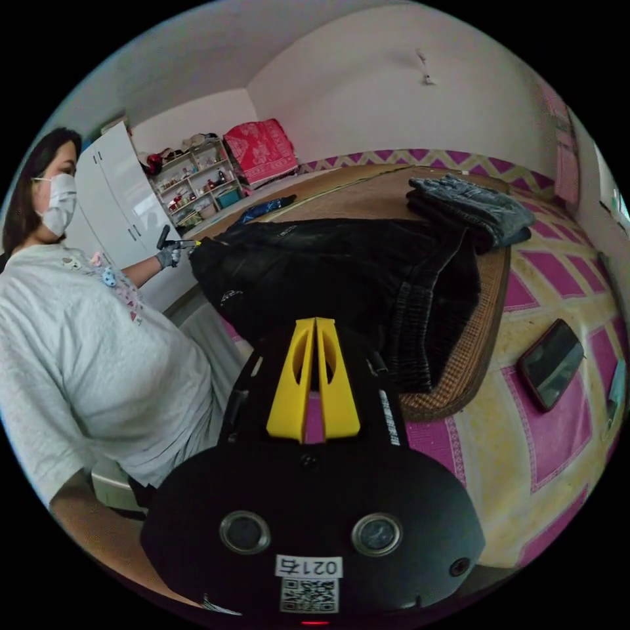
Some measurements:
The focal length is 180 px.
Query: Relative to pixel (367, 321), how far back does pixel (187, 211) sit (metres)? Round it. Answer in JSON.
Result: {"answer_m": 2.5}
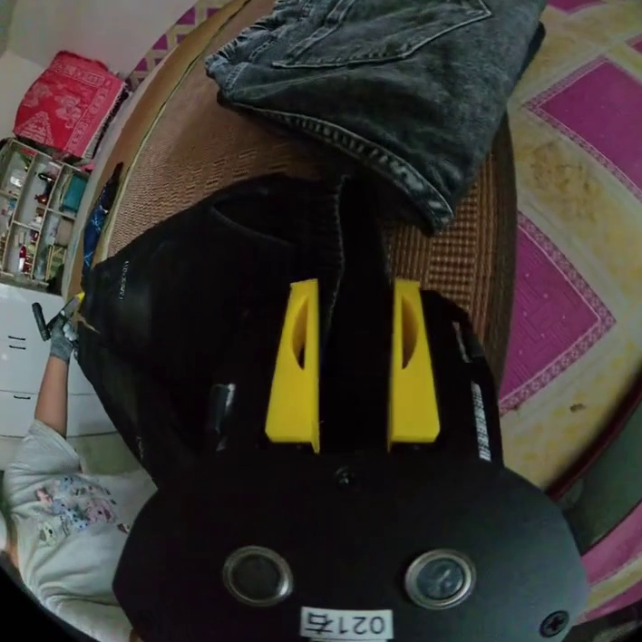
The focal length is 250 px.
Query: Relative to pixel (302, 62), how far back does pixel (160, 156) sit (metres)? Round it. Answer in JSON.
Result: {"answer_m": 0.5}
